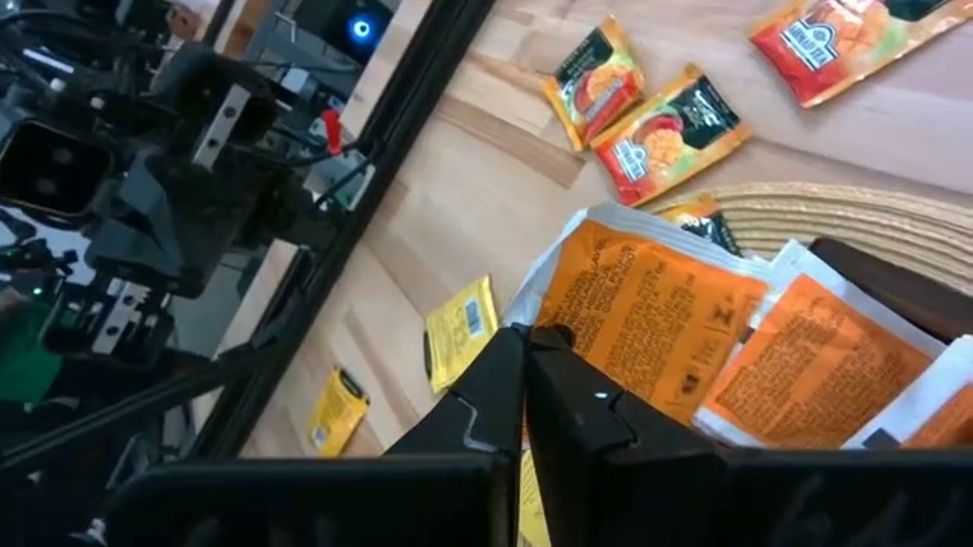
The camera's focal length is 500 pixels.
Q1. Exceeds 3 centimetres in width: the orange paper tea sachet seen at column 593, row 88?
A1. yes

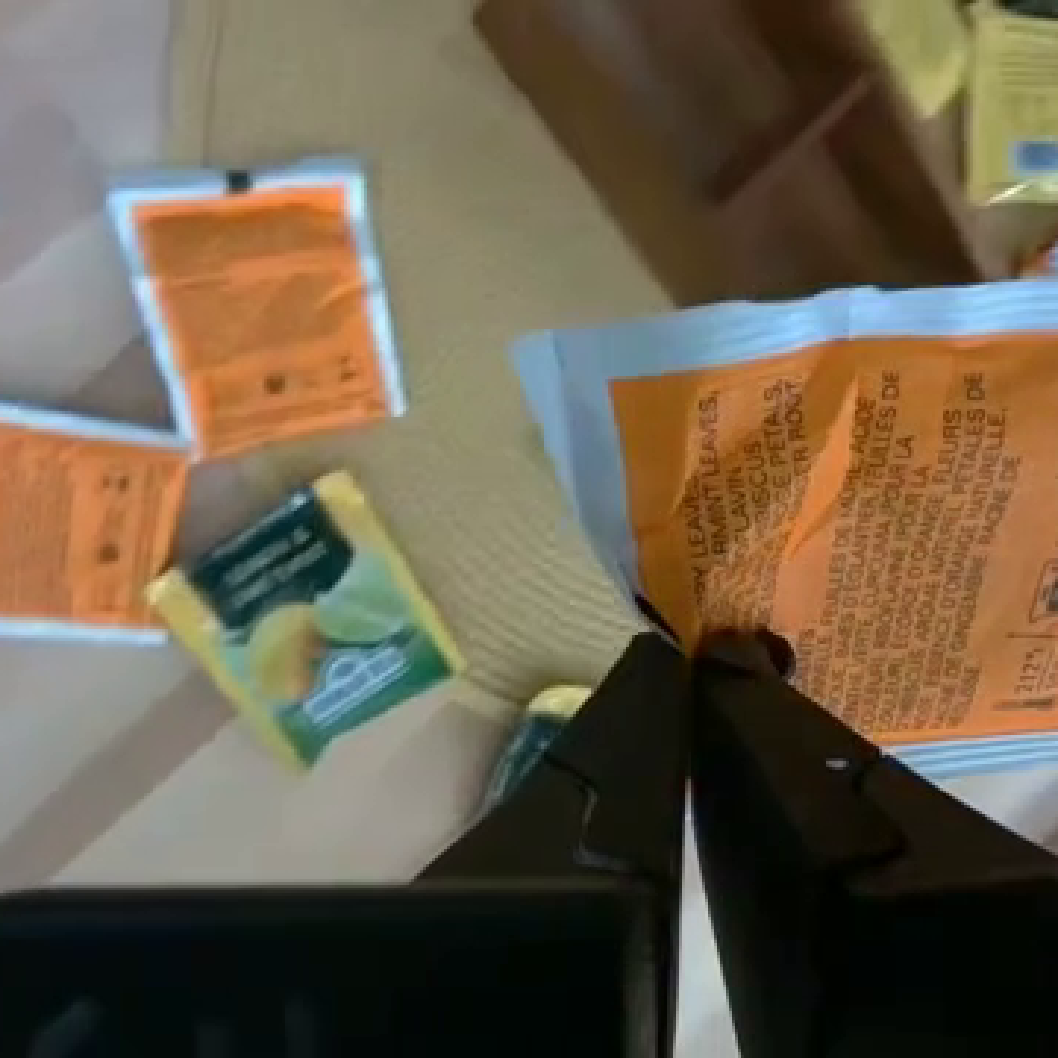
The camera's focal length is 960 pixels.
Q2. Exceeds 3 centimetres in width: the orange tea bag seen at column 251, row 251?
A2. yes

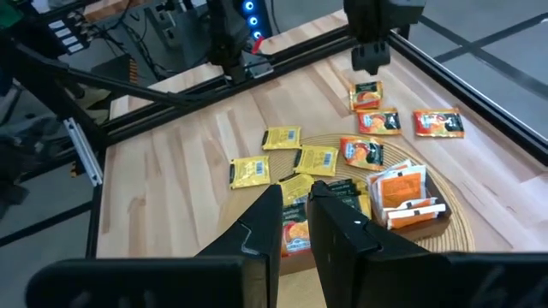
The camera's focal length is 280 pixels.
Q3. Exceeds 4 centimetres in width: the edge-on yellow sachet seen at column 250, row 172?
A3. yes

